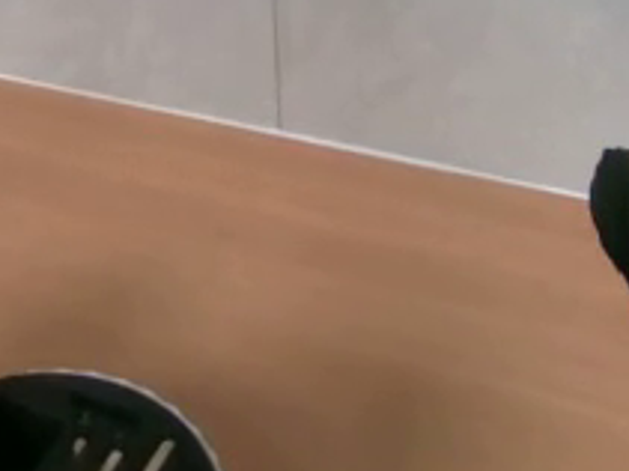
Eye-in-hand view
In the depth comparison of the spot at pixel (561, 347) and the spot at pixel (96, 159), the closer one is the spot at pixel (561, 347).
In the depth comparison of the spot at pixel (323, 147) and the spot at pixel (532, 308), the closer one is the spot at pixel (532, 308).
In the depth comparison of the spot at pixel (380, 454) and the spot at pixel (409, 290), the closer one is the spot at pixel (380, 454).
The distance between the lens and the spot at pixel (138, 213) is 77.3 cm.
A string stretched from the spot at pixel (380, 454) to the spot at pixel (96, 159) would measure 39.1 cm.
